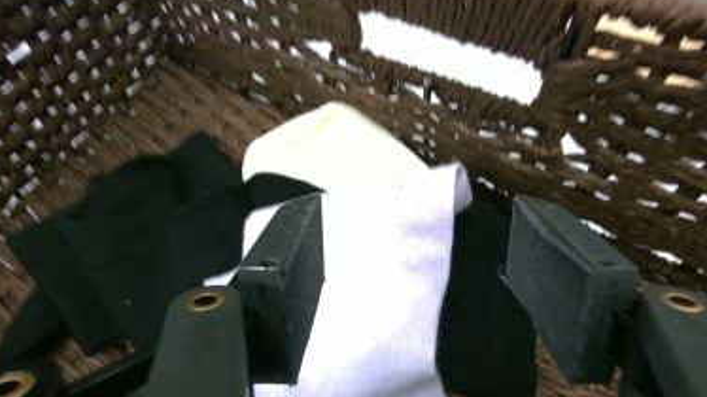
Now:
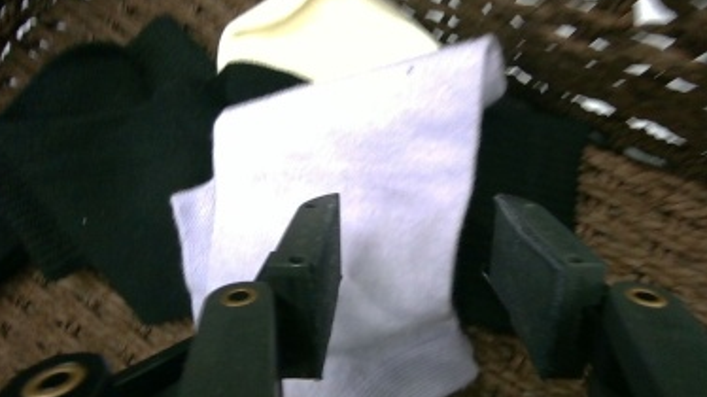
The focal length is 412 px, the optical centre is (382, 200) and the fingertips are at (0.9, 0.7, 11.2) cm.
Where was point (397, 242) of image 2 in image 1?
[392, 318]
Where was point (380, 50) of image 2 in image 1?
[376, 163]
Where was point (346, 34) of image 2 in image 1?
[350, 151]
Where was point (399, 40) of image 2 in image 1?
[391, 158]
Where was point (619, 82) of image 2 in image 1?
[558, 192]
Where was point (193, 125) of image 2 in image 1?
[224, 224]
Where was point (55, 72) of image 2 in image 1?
[111, 179]
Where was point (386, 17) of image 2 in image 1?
[380, 137]
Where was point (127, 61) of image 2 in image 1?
[169, 169]
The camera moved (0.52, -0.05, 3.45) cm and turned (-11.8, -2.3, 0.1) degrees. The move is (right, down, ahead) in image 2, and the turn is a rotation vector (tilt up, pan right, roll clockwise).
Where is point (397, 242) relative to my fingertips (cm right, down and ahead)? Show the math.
Match in image 1: (392, 318)
Lens distortion: small
Corrected for the turn = (392, 318) rotated by (11.8, 2.3, -0.1) degrees = (408, 230)
Disparity in y = 230 - 242 = -12 px
Pixels from centre = 230 - 200 = 30 px
Depth = (focal length * move down - pixels from centre * move ahead) / disparity = (412 * (-0.05) - 30 * 3.45) / (-12) = (-20.6 - 103.5) / (-12) = -124.1 / (-12) = 10.3 cm
Right of the camera = (x - centre x) * depth / focal length = (397 - 382) * 10.3 / 412 = 0.4 cm
Down from the camera = (y - centre y) * depth / focal length = (242 - 200) * 10.3 / 412 = 1.1 cm
Offset = (right, down, depth) - fingertips = (0.4, 1.1, 10.3) - (0.9, 0.7, 11.2) = (-0.5, 0.4, -0.9) cm
Between the fingers? yes
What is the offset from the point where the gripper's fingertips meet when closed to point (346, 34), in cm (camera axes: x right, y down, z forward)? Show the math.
Match in image 1: (350, 151)
Lens distortion: small
Corrected for the turn = (350, 151) rotated by (11.8, 2.3, -0.1) degrees = (365, 62)
Disparity in y = 62 - 34 = 28 px
Pixels from centre = 62 - 200 = -138 px
Depth = (focal length * move down - pixels from centre * move ahead) / disparity = (412 * (-0.05) - (-138) * 3.45) / 28 = (-20.6 - (-476.1)) / 28 = 455.5 / 28 = 16.3 cm
Right of the camera = (x - centre x) * depth / focal length = (346 - 382) * 16.3 / 412 = -1.4 cm
Down from the camera = (y - centre y) * depth / focal length = (34 - 200) * 16.3 / 412 = -6.6 cm
Offset = (right, down, depth) - fingertips = (-1.4, -6.6, 16.3) - (0.9, 0.7, 11.2) = (-2.3, -7.3, 5.1) cm
Between the fingers? no
